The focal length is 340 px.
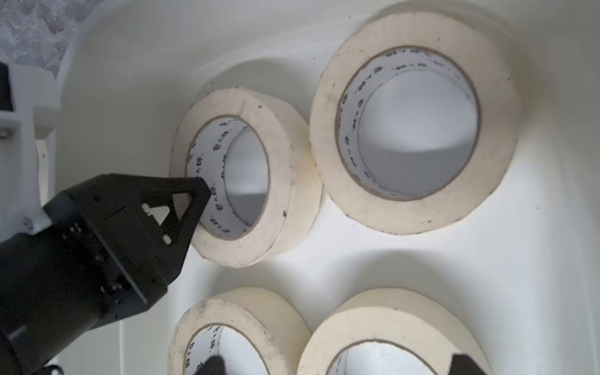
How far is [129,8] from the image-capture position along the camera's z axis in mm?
249

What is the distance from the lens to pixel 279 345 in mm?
223

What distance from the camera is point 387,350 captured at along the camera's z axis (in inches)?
8.66

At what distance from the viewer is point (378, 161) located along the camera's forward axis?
0.737 ft

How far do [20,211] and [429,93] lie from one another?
240mm

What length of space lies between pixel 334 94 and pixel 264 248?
10.4 cm

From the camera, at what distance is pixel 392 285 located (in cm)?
21.9

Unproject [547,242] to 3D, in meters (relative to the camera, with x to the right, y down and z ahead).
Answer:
(0.141, 0.029, 0.174)

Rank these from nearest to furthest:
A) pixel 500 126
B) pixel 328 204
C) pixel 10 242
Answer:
pixel 500 126 < pixel 10 242 < pixel 328 204

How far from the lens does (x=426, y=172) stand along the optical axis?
209 millimetres

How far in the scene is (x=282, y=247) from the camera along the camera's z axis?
0.239 m

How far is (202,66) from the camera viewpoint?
302 millimetres

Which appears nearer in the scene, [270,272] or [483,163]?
[483,163]

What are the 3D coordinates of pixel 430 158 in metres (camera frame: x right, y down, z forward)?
(0.085, -0.017, 0.208)

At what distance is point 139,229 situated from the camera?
20.4 cm

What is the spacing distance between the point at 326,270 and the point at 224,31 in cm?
19.1

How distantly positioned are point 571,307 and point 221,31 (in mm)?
293

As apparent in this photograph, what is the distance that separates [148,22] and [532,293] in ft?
1.019

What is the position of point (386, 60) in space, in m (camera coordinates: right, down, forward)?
(0.052, -0.071, 0.196)

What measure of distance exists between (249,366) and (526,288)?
0.690 feet

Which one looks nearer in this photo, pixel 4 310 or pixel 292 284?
pixel 4 310

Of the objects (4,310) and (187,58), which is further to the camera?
(187,58)

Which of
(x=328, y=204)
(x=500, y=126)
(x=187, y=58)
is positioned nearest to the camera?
(x=500, y=126)
